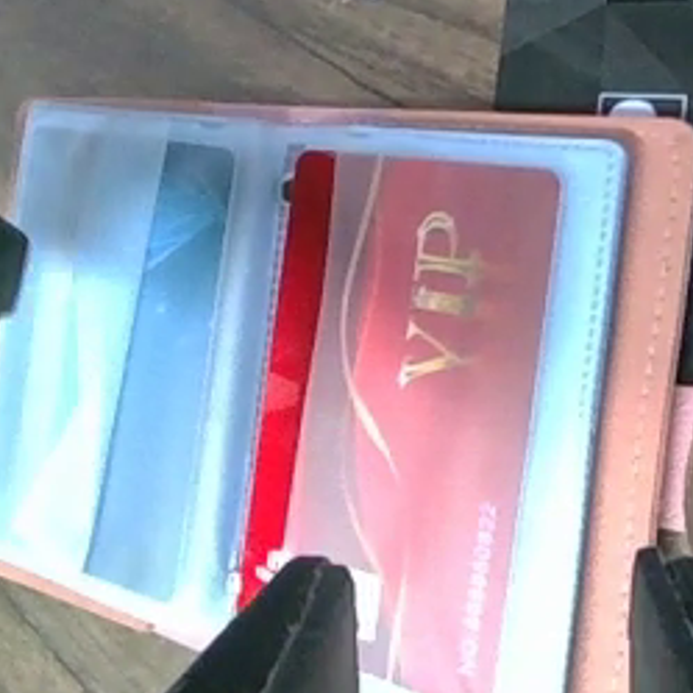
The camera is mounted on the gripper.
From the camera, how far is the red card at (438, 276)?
17.7 centimetres
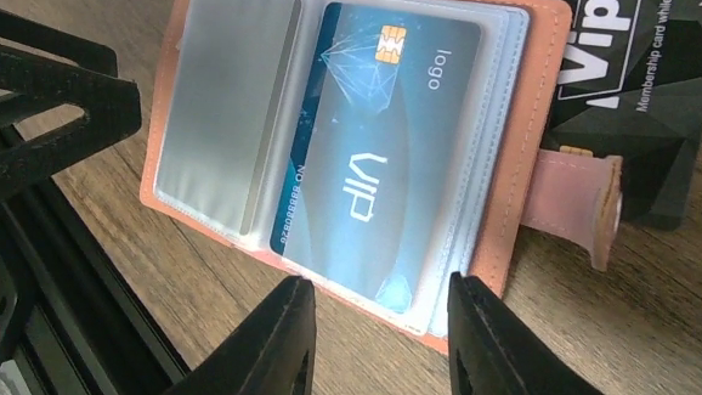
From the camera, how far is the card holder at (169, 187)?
18.8 centimetres
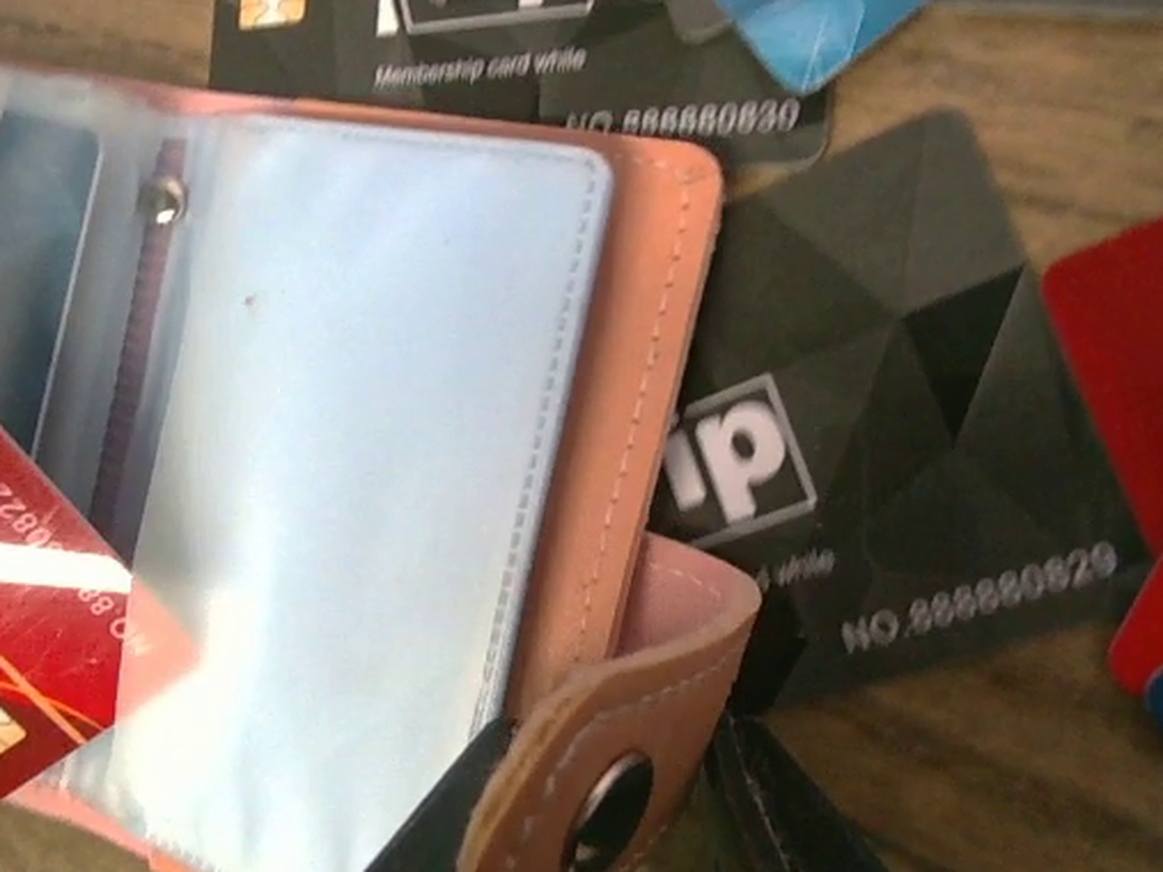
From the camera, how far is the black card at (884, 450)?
9.3 centimetres
